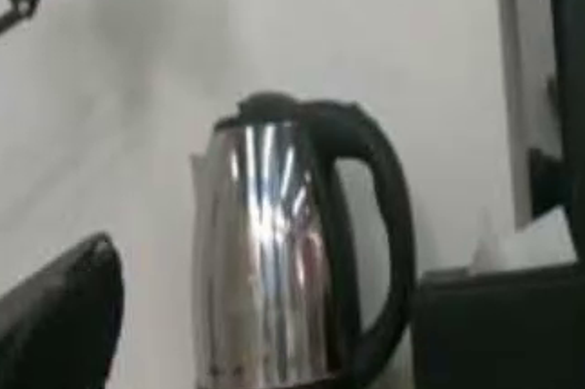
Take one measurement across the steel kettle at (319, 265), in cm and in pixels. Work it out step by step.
Physical span ≈ 19.5 cm
Edges: (194, 265), (413, 265)
Span in pixels = 413 − 194 = 219 px
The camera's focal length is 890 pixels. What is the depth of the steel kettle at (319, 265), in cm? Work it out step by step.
Distance from the camera = focal length × physical span ÷ span in pixels = 890 × 19.5 ÷ 219 = 79.2 cm
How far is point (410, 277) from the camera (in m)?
0.786
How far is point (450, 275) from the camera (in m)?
0.784
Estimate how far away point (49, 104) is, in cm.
95.9
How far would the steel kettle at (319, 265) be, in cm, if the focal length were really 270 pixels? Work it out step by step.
Distance from the camera = focal length × physical span ÷ span in pixels = 270 × 19.5 ÷ 219 = 24.0 cm
